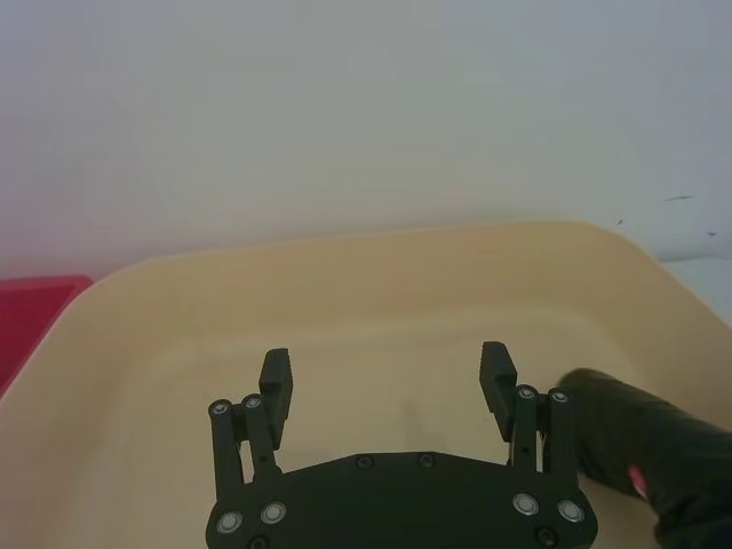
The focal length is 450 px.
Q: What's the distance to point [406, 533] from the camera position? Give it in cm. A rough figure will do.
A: 10cm
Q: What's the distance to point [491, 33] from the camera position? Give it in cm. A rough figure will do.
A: 26cm
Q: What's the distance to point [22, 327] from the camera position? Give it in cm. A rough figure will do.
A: 30cm
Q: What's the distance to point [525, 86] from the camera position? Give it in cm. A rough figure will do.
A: 28cm
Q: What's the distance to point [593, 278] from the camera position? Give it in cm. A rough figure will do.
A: 31cm
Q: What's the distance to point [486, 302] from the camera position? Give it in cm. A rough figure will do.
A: 34cm
